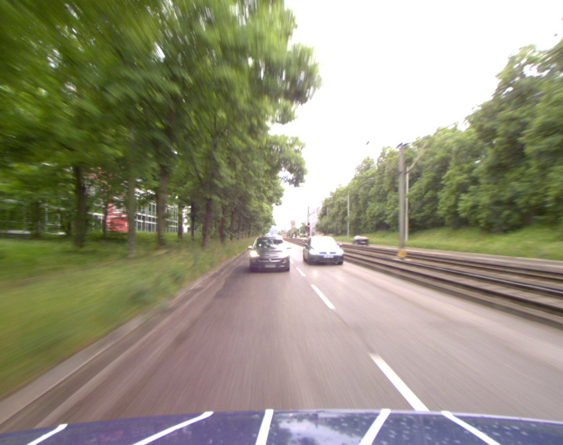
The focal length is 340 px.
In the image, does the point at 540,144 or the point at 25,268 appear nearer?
the point at 25,268

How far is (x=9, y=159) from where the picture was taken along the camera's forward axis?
11877 mm

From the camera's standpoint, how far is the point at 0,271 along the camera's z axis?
10.6 metres

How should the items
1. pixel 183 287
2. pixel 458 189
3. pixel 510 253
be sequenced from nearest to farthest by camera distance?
1. pixel 183 287
2. pixel 510 253
3. pixel 458 189

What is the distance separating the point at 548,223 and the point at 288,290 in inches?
1206

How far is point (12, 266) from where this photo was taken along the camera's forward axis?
11399mm

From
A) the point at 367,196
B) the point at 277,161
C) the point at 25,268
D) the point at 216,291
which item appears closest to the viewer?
the point at 216,291

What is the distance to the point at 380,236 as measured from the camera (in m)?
63.7

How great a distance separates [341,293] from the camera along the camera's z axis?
31.0 ft

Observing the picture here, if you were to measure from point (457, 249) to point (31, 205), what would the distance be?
3692cm

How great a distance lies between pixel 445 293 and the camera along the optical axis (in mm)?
8867

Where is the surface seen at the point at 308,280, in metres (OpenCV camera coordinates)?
(0.92, 2.07, 12.16)

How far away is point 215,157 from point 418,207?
41.1 meters

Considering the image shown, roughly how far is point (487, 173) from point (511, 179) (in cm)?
258

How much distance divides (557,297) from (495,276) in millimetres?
5218

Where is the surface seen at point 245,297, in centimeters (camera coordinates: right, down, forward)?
(-100, 204, 927)

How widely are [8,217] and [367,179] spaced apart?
210ft

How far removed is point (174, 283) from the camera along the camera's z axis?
26.9 feet

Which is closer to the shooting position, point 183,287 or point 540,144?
point 183,287

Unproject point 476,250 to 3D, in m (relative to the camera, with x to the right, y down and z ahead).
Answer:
(17.37, 2.58, 31.31)

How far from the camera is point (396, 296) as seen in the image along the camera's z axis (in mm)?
8977

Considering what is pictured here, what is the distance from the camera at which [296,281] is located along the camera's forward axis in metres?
12.0

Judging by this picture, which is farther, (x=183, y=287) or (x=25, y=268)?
(x=25, y=268)
